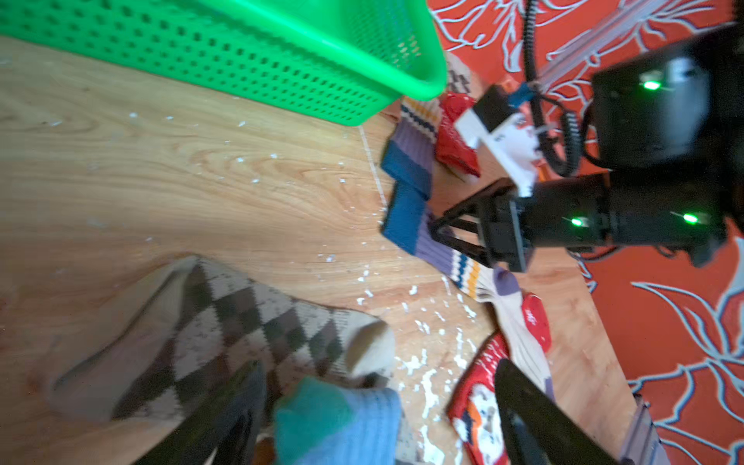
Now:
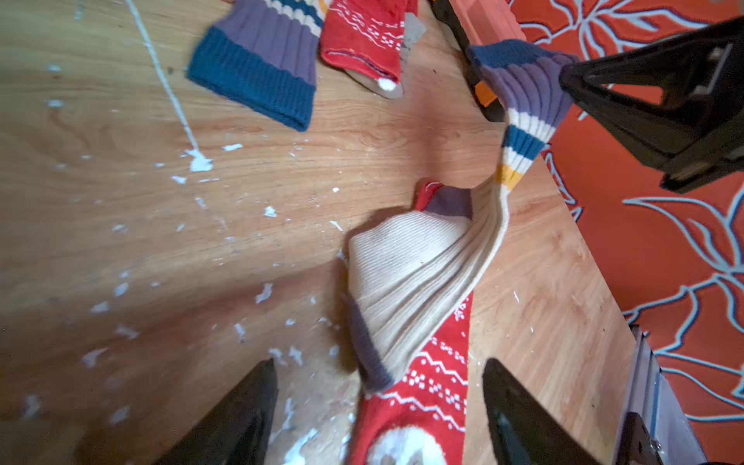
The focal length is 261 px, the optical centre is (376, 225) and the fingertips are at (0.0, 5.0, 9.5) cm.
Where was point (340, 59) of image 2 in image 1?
[447, 160]
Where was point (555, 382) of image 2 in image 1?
[565, 406]
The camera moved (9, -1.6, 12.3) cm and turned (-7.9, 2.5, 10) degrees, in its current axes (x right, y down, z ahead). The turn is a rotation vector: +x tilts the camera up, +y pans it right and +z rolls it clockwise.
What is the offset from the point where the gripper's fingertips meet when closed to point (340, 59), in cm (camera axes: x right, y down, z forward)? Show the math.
Same point in image 1: (447, 160)
Lens distortion: small
Corrected for the turn = (447, 160) rotated by (7.9, -2.5, -10) degrees = (422, 110)
Shift in x = 422 - 340 = 82 px
Pixels from centre = 422 - 376 = 46 px
Depth = (focal length * move right - pixels from centre * move ahead) / shift = (261 * 9 - 46 * 12.3) / 82 = (2349 - 565.8) / 82 = 1783.2 / 82 = 21.7 cm
Right of the camera ~ -3.0 cm
Down from the camera ~ -12.9 cm
Offset = (right, down, depth) - fingertips = (-3.0, -12.9, 21.7) - (0.0, 5.0, 9.5) = (-3.0, -17.9, 12.2) cm
Would closing now pinch that exact spot? no
